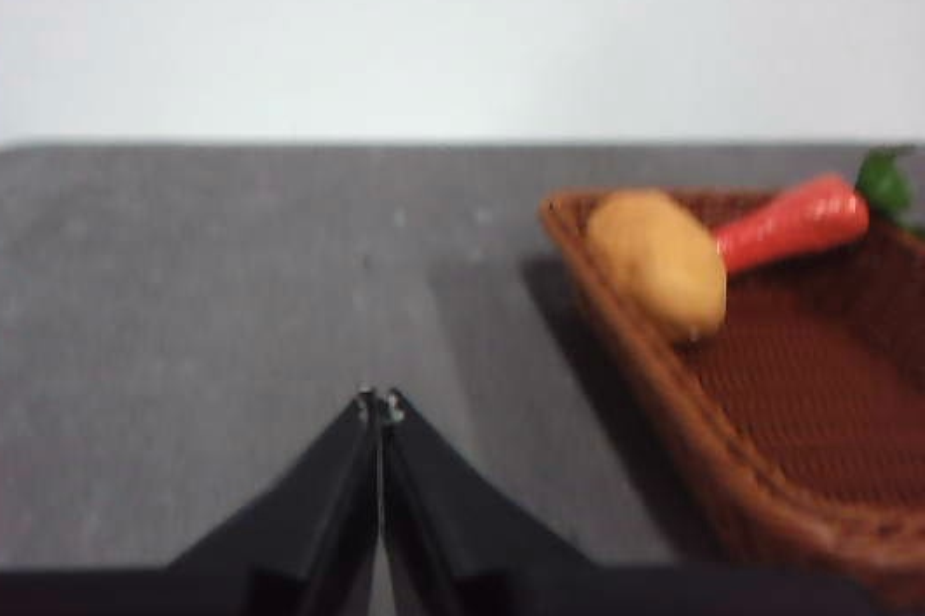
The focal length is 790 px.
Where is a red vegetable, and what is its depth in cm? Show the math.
Position in the image: (796, 219)
Opposite edges: (781, 194), (801, 255)
Size in the image = sqrt((801 - 781)**2 + (255 - 194)**2) = 64 px
Physical size ~ 3.6 cm
Depth = focal length * physical size / size in the image = 790 * 3.6 / 64 = 44.4 cm
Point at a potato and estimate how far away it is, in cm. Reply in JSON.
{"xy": [658, 262], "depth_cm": 38.8}
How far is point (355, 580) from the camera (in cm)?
10.6
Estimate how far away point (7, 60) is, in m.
0.704
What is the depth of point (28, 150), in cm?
72.7
